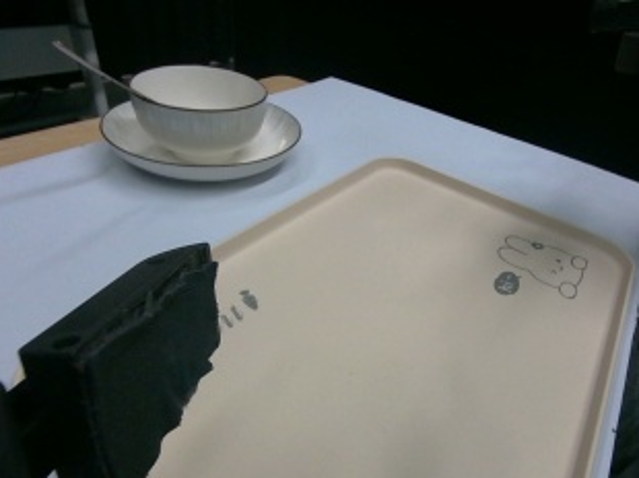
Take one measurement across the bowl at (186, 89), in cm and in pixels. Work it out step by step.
Actual size: about 10.1 cm
Opposite edges: (137, 115), (262, 115)
Size in the image = 262 - 137 = 125 px
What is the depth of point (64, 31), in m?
1.532
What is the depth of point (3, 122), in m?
1.676
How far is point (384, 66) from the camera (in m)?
1.356
